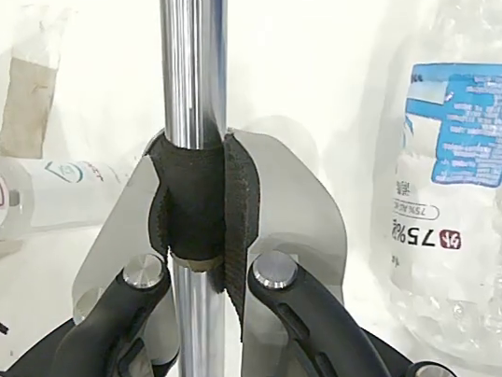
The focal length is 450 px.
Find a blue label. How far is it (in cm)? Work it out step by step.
Pixel: (481, 104)
Edge pixels: (472, 183), (475, 64)
Size in the image = sqrt((475 - 472)**2 + (183 - 64)**2) = 119 px
Physical size ~ 4.3 cm
Distance from the camera = focal length * physical size / size in the image = 450 * 4.3 / 119 = 16.3 cm
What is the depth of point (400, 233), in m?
0.17
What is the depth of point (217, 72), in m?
0.11
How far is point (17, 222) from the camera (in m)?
0.20
